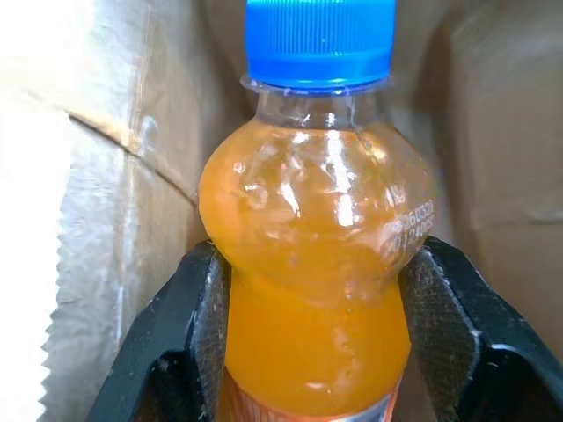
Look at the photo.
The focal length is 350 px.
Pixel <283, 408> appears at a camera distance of 0.098 m.
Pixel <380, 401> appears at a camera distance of 0.099 m.
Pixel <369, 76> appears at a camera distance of 0.070 m.
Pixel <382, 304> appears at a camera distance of 0.087 m.
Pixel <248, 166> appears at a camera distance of 0.079 m.
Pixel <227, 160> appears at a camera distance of 0.082 m.
